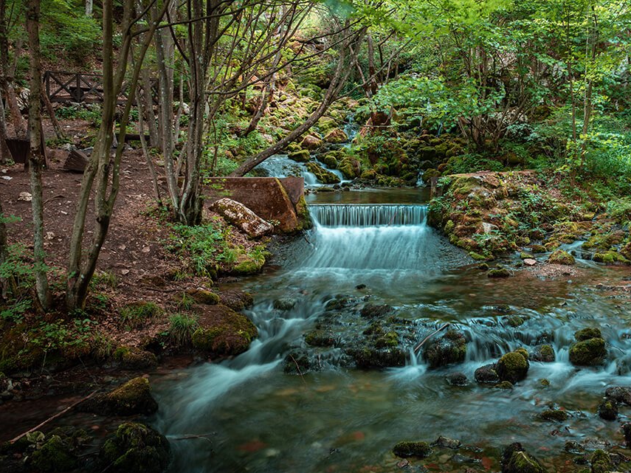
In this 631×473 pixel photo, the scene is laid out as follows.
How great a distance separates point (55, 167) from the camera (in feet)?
32.4

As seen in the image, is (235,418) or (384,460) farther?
(235,418)

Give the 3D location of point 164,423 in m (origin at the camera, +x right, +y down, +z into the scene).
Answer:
(-1.43, 1.77, 3.90)

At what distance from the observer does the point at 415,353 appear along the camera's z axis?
4.97m

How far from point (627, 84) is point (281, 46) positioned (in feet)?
46.6

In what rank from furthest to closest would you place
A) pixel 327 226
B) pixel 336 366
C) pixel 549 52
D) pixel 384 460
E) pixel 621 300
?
pixel 549 52, pixel 327 226, pixel 621 300, pixel 336 366, pixel 384 460

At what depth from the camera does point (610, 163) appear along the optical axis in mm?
10522

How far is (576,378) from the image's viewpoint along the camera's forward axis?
4397mm

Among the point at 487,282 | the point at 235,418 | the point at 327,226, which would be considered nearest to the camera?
the point at 235,418

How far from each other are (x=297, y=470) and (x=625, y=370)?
382cm

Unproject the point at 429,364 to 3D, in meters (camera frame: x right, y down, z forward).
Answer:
(1.37, 1.55, 4.86)

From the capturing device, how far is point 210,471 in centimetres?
334

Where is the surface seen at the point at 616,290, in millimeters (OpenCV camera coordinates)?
(4825, 863, 6367)

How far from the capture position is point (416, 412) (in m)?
4.03

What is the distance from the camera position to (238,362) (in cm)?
509

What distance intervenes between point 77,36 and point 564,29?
41.5ft

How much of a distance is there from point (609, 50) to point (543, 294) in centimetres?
844

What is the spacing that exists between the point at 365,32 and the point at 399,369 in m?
6.03

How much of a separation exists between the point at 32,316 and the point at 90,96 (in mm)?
14825

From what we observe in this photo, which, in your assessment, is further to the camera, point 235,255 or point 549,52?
point 549,52

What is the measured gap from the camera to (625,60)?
45.8ft

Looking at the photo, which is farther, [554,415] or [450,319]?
[450,319]

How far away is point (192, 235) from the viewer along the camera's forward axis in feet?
25.3
